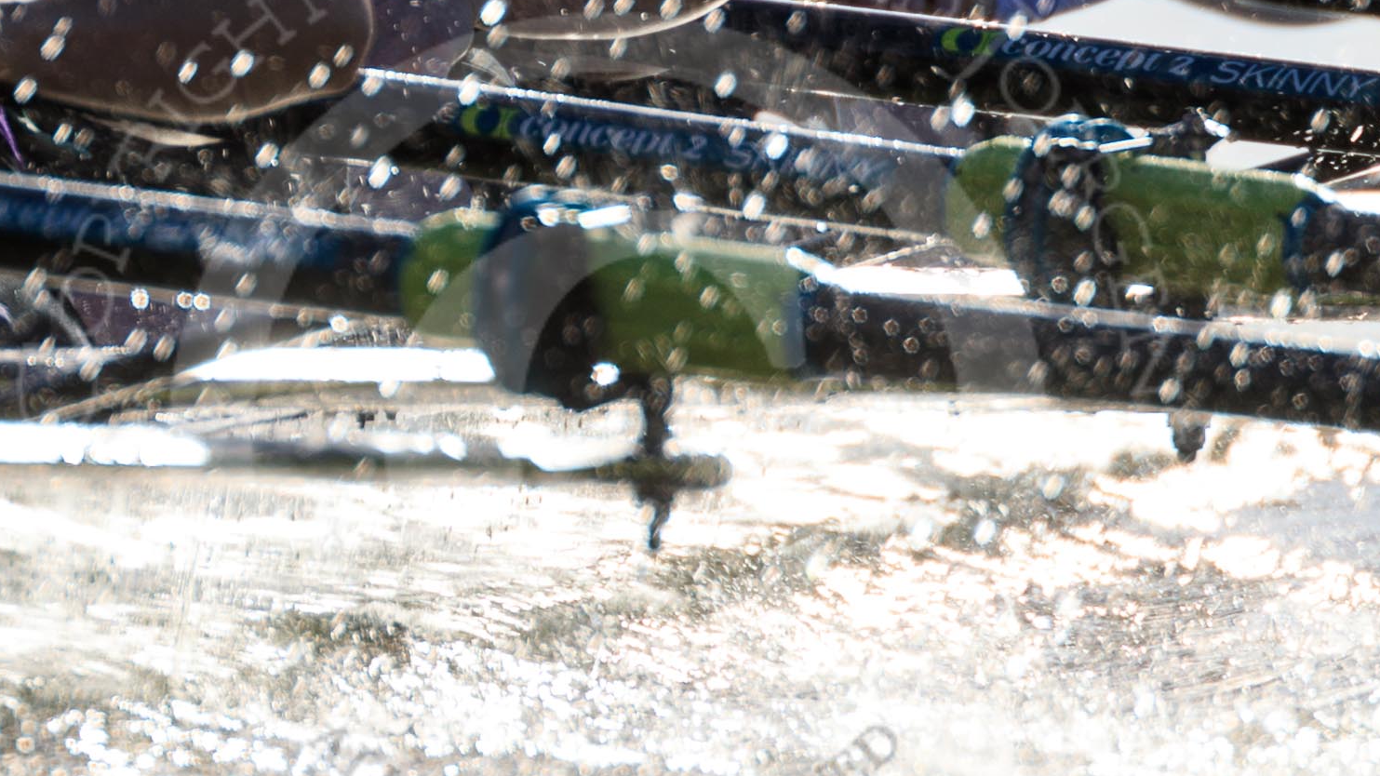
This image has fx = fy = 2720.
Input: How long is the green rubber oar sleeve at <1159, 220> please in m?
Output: 0.24 m
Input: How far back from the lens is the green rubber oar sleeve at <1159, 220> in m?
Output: 1.89 m
